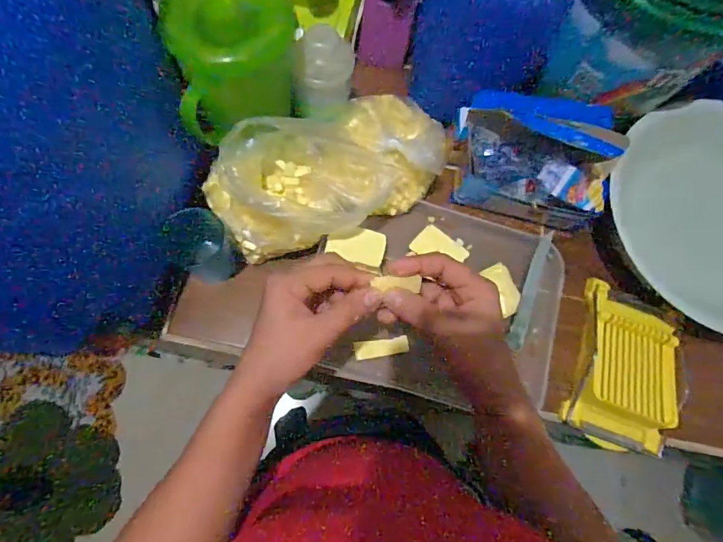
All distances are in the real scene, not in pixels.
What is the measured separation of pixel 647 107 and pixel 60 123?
0.647 metres

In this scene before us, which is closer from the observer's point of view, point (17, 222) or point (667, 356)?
point (17, 222)

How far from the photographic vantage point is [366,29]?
1.935 feet

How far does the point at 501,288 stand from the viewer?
54.3 centimetres

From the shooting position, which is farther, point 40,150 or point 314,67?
point 314,67

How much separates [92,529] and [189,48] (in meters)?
0.445

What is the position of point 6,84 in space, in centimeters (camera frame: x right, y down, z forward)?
(-25.8, -13.6, 31.2)

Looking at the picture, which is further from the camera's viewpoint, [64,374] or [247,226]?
[247,226]

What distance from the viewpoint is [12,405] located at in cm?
32.2

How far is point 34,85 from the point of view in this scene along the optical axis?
1.089 ft

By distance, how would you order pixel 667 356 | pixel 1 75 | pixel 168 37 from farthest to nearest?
pixel 667 356 → pixel 168 37 → pixel 1 75

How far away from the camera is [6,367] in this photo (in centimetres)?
32.3

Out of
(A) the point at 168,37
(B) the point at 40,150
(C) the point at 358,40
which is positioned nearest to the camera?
(B) the point at 40,150

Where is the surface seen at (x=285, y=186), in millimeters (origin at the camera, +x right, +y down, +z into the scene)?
(-90, -99, 505)

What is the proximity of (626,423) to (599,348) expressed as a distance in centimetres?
9.5

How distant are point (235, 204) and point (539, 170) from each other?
0.359 meters

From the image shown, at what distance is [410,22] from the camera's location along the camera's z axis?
0.574 m

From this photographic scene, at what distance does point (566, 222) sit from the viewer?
56.3cm

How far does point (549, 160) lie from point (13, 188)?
1.722ft

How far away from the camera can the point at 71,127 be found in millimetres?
364

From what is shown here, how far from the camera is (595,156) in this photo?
18.60 inches

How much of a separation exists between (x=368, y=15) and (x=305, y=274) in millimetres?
432

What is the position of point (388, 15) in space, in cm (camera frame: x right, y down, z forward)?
(3.7, -34.3, 57.4)
